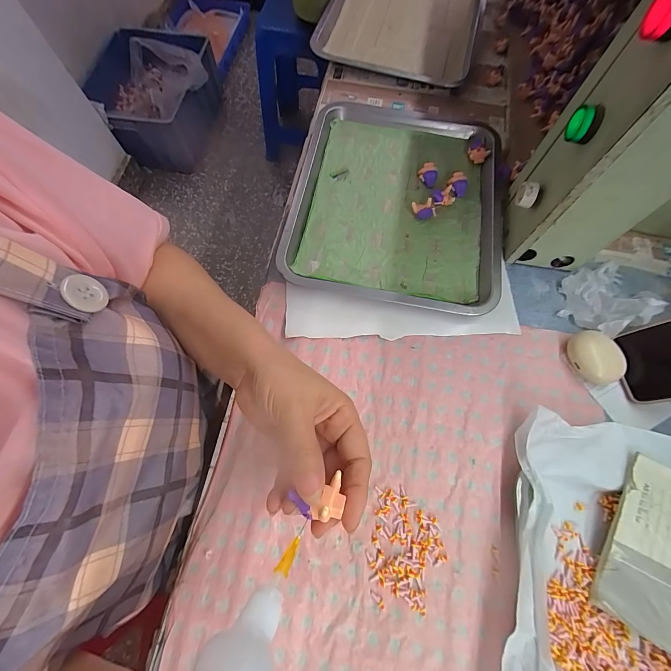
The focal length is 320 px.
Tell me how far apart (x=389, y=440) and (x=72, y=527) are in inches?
9.95

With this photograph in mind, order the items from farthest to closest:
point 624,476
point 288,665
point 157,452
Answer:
point 624,476 > point 288,665 > point 157,452

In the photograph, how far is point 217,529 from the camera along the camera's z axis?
29.7 centimetres

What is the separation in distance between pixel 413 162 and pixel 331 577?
526 mm

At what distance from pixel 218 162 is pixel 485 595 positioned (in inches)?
69.75

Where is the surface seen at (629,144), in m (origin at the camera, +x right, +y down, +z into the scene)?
(0.239, -0.155, 0.259)

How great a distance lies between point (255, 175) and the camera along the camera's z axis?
150.0cm

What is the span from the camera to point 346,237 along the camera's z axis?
414 millimetres

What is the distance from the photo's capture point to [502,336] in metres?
0.374

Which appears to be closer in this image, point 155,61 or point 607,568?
point 607,568

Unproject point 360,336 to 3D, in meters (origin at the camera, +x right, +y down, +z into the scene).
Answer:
(0.029, 0.001, 0.367)

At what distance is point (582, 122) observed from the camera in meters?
0.291

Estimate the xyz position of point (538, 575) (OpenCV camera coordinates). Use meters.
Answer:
(0.174, 0.206, 0.273)

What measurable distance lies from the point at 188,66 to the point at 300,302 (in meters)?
1.758

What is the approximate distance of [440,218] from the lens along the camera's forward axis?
1.414 ft

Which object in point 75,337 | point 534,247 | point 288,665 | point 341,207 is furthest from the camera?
point 341,207

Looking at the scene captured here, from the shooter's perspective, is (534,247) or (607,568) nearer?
(607,568)

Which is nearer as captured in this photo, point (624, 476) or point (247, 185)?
point (624, 476)

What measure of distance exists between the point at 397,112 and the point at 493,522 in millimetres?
561

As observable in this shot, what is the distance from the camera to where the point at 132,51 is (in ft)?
5.174

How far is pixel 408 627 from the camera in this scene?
0.273 metres

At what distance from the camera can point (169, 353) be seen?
247mm

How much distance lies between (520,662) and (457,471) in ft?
0.461
